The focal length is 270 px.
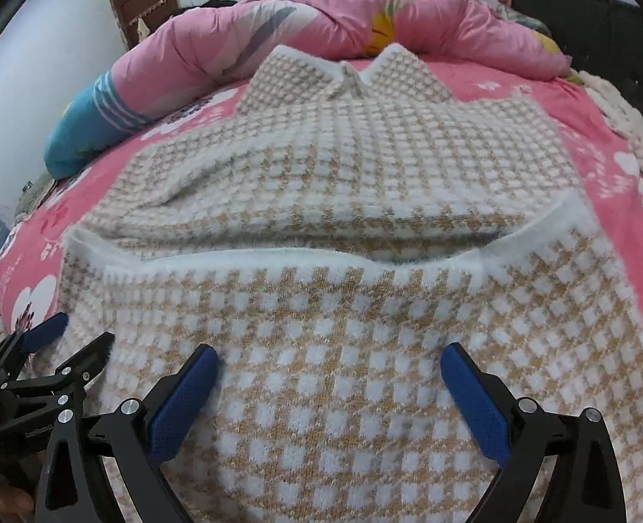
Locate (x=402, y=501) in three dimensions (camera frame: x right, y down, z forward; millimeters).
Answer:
(28, 84, 65)

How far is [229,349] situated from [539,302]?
0.135 metres

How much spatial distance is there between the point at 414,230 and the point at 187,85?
0.732 m

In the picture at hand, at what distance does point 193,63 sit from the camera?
1.602ft

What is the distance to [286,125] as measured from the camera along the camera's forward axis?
19.2 centimetres

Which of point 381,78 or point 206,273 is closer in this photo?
point 206,273

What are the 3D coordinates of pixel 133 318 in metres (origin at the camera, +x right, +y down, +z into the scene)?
(-0.109, 0.031, 0.128)

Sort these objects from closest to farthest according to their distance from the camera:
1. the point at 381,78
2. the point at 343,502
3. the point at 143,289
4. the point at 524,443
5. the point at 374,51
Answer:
1. the point at 524,443
2. the point at 343,502
3. the point at 143,289
4. the point at 381,78
5. the point at 374,51

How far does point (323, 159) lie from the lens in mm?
151

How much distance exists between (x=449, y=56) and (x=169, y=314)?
75.3cm

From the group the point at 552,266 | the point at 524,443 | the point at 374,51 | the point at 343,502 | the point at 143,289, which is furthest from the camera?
the point at 374,51

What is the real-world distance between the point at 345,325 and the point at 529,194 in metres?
0.122

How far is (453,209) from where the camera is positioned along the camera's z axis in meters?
0.108

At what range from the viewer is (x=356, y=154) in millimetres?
157

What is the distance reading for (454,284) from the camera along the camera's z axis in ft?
0.326

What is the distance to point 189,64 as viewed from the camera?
1.588ft

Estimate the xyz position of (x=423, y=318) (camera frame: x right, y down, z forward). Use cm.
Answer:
(4.0, 2.2, 10.1)

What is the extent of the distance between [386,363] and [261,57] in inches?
27.75

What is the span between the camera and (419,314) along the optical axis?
0.101 m

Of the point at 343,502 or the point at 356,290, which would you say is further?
the point at 356,290

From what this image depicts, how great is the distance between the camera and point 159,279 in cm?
12.8

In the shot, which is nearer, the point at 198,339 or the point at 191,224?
the point at 198,339

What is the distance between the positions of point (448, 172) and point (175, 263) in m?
0.160
